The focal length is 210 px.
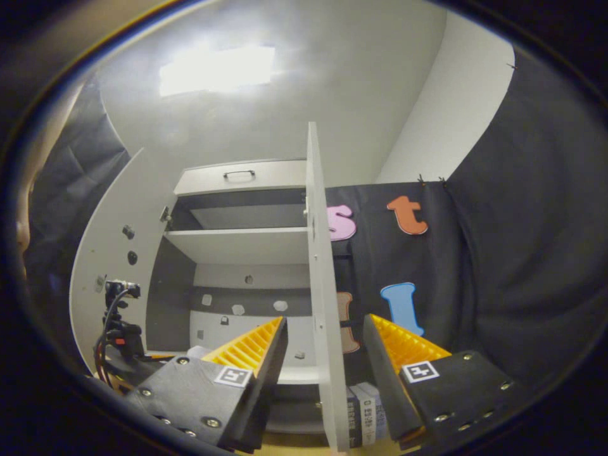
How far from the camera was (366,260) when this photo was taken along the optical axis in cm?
86.4

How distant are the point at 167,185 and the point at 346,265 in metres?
0.804

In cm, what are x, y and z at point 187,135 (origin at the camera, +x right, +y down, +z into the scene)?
(-128.6, -112.5, 172.0)

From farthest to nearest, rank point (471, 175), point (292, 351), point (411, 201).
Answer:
1. point (411, 201)
2. point (471, 175)
3. point (292, 351)

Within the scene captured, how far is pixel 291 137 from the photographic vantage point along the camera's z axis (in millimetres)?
1927

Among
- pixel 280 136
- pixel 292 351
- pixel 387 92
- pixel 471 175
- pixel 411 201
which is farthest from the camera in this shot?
pixel 280 136

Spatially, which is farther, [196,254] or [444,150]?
[444,150]

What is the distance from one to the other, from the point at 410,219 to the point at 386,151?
1.619 meters

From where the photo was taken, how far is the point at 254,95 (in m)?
1.436

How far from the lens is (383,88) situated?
1356 millimetres

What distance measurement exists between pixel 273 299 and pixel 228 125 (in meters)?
1.889

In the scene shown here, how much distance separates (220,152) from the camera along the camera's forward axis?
78.97 inches

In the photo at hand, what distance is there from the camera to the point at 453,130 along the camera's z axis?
983 mm

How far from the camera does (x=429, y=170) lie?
134.5cm

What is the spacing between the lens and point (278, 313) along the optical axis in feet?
2.174

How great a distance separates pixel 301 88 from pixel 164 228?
1.699m

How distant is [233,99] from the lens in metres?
1.426

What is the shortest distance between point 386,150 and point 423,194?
1.417m

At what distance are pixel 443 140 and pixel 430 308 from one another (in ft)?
4.372

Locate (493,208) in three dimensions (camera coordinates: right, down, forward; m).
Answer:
(0.780, -0.100, 0.564)

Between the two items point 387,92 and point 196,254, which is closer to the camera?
point 196,254

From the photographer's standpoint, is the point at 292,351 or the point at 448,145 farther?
the point at 448,145

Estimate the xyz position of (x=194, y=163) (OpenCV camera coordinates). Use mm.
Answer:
(-1314, -869, 2047)
